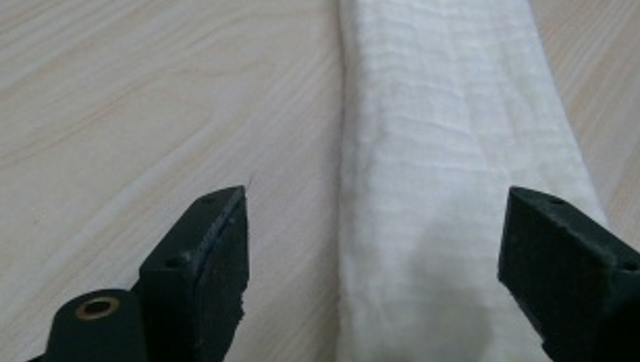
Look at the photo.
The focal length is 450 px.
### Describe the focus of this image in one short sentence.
The image is slightly soft and blurry.

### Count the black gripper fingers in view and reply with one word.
Two

### How far off is the cloth seen at <435, 150> from whoever took this picture, in centimetres? Use a full sentence.
Seen from the camera, the cloth seen at <435, 150> lies at a depth of 15.6 cm.

### Is it more than 10 cm from the camera to the surface at <52, 227>?
Yep.

### Based on this photo, what's the distance between the surface at <52, 227> and the surface at <603, 111>, in centimetres? Use a full sentence.
Between the surface at <52, 227> and the surface at <603, 111>, the distance is 19.7 cm.

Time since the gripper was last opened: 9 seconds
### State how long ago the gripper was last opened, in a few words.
9 seconds ago

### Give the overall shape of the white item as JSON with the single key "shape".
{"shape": "long rectangular strip"}

